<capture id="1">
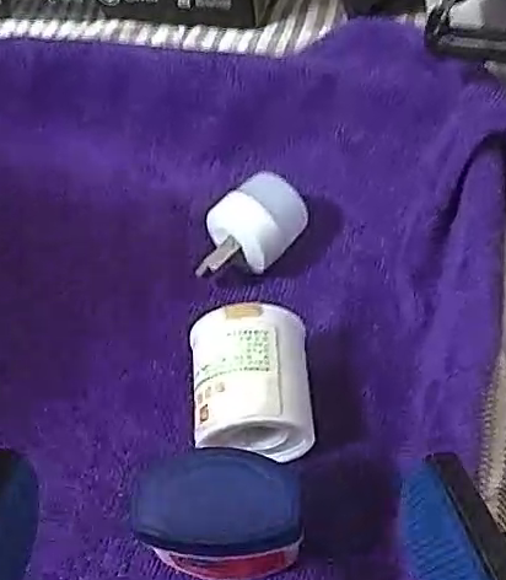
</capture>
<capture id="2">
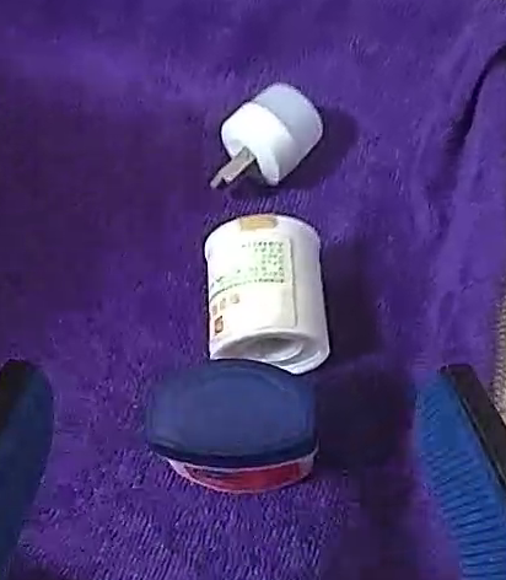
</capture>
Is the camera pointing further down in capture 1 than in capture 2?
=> No
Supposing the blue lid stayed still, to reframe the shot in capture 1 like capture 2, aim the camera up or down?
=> Down
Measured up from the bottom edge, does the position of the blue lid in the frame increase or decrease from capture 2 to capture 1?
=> Decrease
